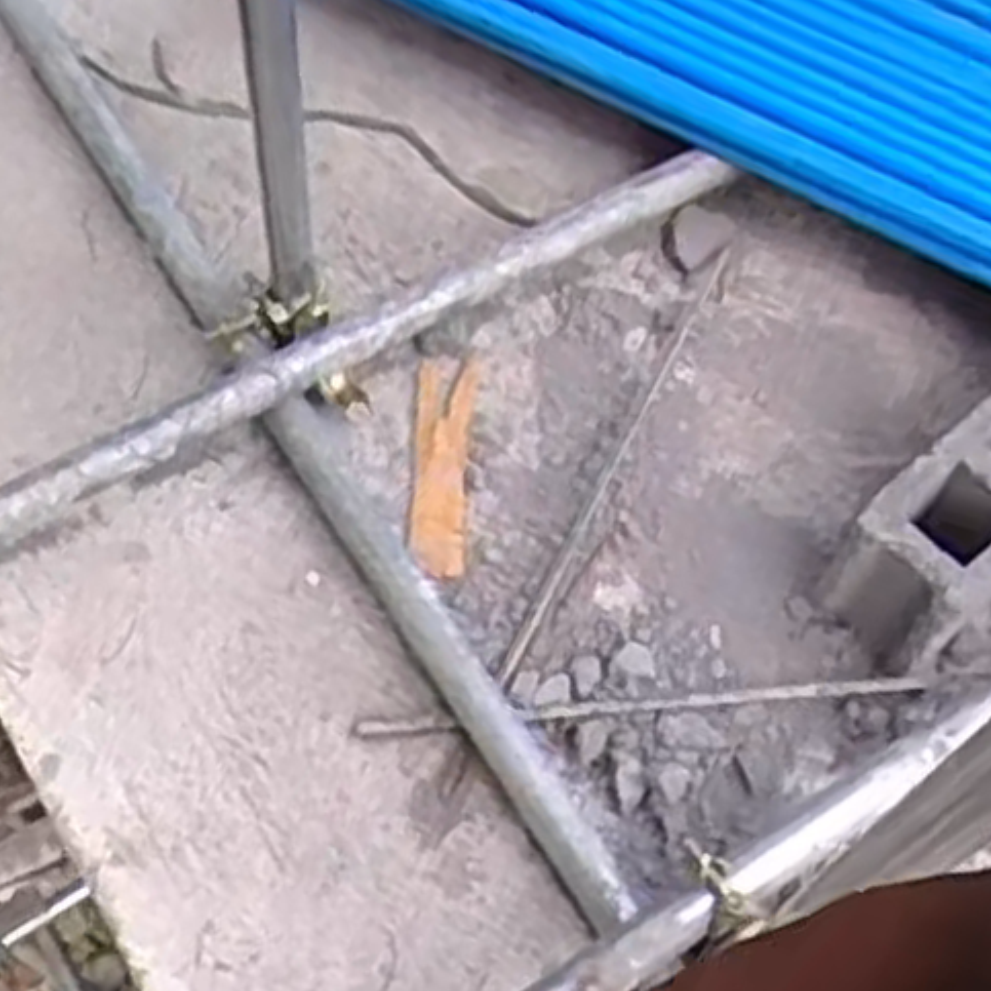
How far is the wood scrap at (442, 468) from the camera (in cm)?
152.6
